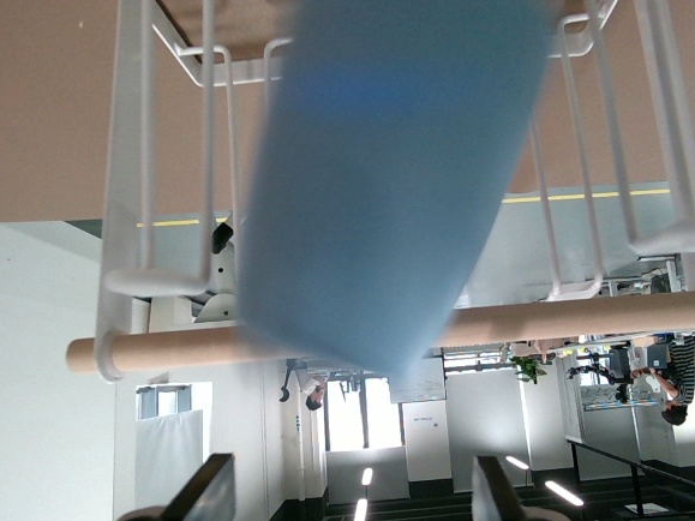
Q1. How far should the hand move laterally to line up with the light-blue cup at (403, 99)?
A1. 0.015 m to the right

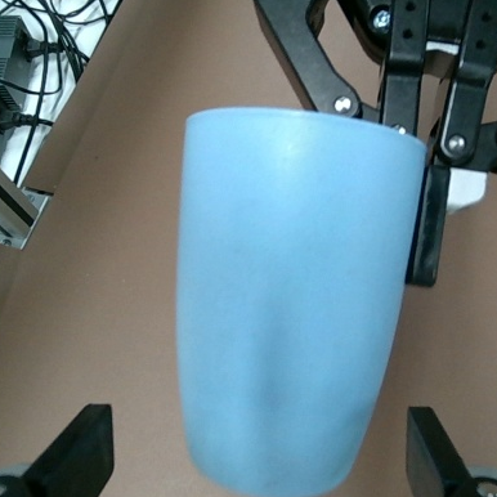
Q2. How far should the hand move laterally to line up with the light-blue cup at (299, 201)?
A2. 0.012 m to the right

